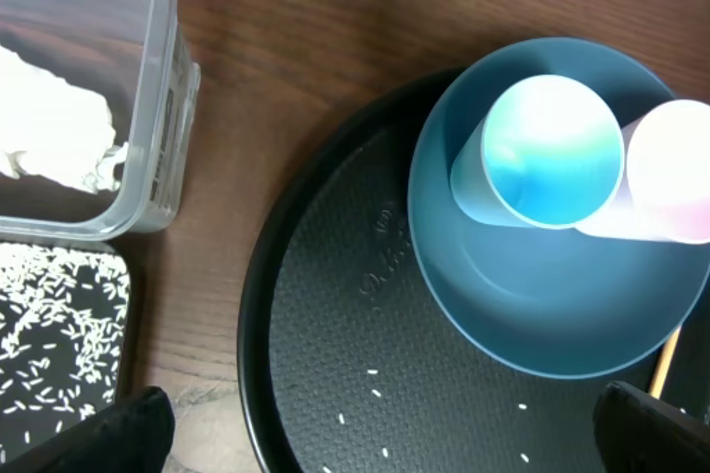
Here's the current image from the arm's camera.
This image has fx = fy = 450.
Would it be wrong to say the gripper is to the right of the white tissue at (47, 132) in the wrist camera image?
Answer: No
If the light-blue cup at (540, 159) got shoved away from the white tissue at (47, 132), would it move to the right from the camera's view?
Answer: Yes
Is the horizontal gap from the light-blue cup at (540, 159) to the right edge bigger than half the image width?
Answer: No
